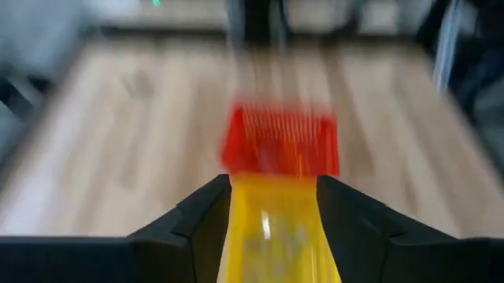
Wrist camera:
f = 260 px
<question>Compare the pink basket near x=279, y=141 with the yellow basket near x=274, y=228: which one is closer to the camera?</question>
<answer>yellow basket</answer>
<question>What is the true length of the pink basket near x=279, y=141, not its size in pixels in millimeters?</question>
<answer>154</answer>
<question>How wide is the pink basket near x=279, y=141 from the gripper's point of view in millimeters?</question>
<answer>98</answer>
